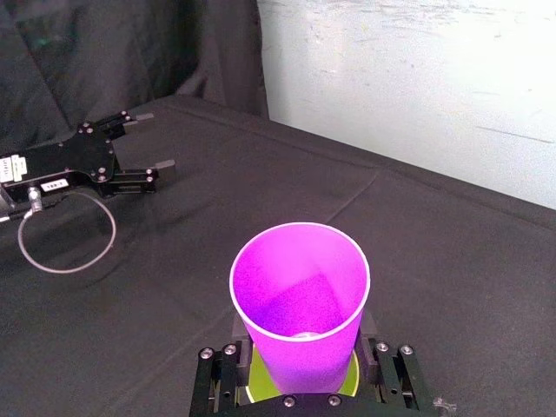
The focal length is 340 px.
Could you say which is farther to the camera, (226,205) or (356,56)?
(356,56)

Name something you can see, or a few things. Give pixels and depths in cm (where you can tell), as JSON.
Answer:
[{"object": "purple cup", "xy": [300, 300], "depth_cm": 18.4}, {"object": "yellow-green cup", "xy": [264, 381]}]

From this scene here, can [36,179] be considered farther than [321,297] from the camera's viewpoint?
Yes

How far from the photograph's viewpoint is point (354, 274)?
6.34 inches

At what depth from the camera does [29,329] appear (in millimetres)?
329

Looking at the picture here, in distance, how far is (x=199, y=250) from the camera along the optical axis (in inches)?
15.42

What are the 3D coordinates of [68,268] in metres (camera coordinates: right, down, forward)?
(-0.245, 0.063, 0.390)

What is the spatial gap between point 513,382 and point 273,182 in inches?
13.52

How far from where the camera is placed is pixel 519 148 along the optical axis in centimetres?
61.9

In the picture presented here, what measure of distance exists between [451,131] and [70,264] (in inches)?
27.55

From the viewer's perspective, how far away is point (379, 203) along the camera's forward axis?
1.394ft

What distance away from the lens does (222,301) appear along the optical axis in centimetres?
33.4

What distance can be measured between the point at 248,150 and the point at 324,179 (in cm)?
15.3

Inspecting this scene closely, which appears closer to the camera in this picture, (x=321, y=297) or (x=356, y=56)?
(x=321, y=297)

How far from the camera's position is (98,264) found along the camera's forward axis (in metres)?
0.390

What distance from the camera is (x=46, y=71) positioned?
652 millimetres

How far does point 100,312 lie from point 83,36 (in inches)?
23.20

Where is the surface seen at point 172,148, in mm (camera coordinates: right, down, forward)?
(-191, -116, 600)
